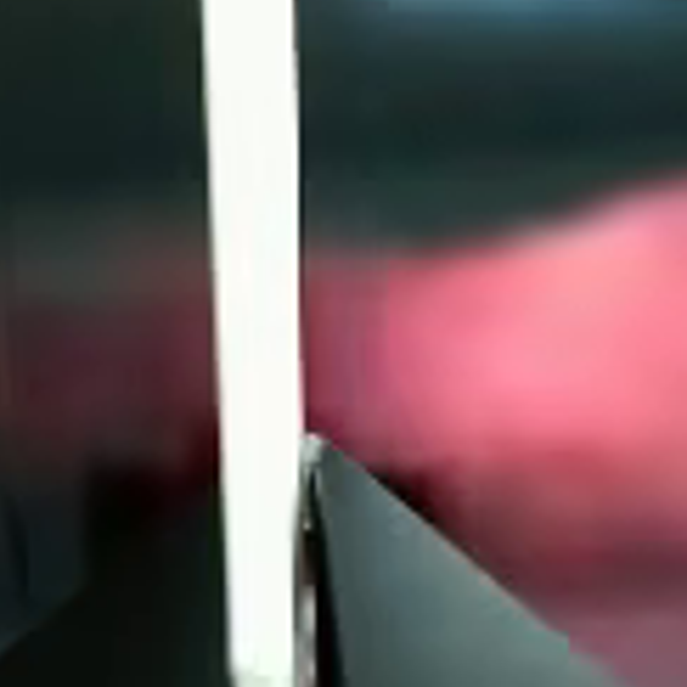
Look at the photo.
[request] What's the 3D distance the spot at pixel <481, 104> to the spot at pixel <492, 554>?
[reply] 9.5 centimetres.
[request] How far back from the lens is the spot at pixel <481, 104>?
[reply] 28.7 centimetres.
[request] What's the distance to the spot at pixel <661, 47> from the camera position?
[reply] 28.9 centimetres.
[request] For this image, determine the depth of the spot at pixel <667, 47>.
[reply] 28.9 centimetres.
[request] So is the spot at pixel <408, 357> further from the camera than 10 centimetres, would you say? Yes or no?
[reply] Yes.
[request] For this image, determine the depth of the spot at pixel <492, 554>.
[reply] 28.4 centimetres.
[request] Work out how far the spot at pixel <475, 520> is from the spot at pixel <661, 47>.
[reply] 10.7 centimetres.
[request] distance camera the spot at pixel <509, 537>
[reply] 28.5 centimetres.
